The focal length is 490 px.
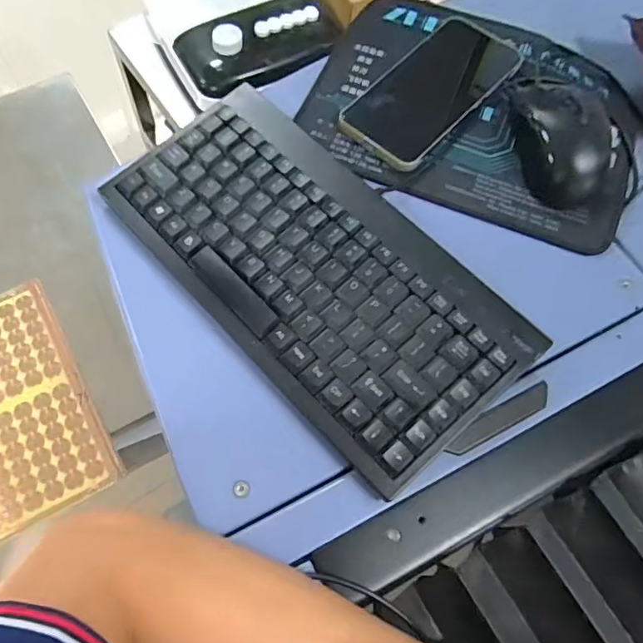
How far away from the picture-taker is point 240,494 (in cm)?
28.7

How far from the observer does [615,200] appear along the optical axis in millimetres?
400

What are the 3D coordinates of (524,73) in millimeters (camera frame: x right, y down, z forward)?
(163, -202, 448)

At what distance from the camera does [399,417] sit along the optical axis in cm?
29.7

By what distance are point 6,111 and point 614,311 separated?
83.2 centimetres

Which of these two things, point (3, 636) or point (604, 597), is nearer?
point (3, 636)

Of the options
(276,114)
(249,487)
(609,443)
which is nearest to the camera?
(249,487)

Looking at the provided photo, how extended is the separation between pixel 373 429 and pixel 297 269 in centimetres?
11.8

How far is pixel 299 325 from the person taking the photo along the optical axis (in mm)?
317

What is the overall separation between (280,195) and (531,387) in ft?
0.703

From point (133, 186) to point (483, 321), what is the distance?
260 mm

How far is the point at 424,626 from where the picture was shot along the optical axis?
0.936ft

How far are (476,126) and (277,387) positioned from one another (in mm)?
274

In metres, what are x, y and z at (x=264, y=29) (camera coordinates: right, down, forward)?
(-0.091, -0.435, 0.769)

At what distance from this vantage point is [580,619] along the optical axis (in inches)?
11.12

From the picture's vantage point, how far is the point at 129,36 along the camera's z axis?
841 mm

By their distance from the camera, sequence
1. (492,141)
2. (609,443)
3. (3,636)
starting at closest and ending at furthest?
(3,636)
(609,443)
(492,141)

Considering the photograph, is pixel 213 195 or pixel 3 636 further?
pixel 213 195

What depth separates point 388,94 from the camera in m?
0.424

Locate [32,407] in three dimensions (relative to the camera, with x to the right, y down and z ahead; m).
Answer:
(-0.361, 0.107, 0.558)

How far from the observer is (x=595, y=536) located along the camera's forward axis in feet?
1.018

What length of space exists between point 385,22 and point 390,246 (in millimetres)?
252

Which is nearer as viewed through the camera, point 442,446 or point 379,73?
point 442,446
